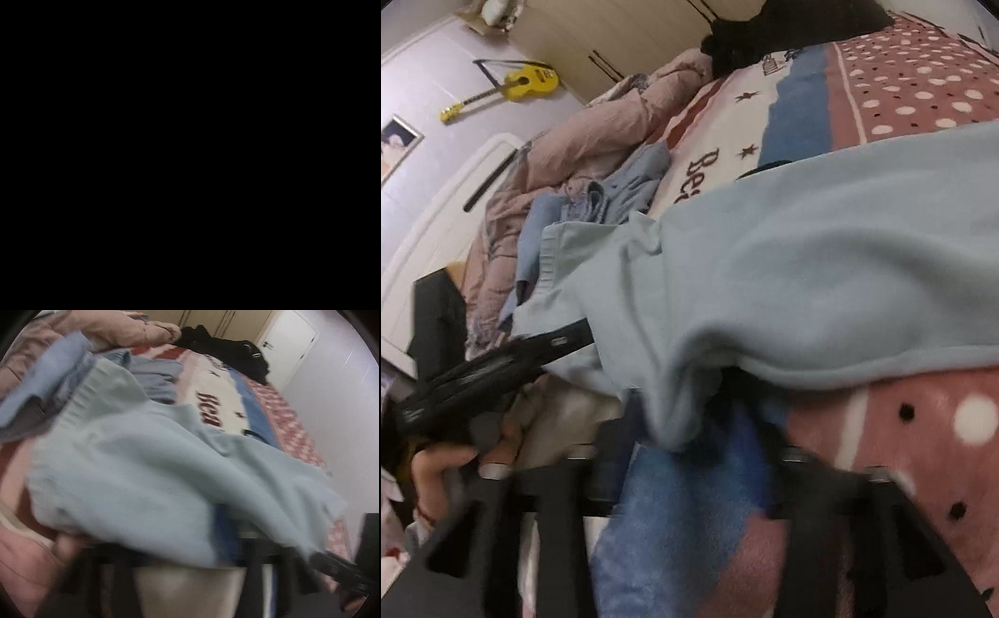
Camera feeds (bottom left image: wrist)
The depth of the point at (178, 495) is 0.109 m.
Between the point at (149, 501) and the point at (265, 374), the distance is 0.895 m.
The point at (210, 396) lies at a distance from the point at (230, 458) of about 0.186 m.
From the viewpoint of this photo, the point at (230, 458) is 0.162 m away.
Of the point at (111, 468) and the point at (265, 374), the camera is farther from the point at (265, 374).
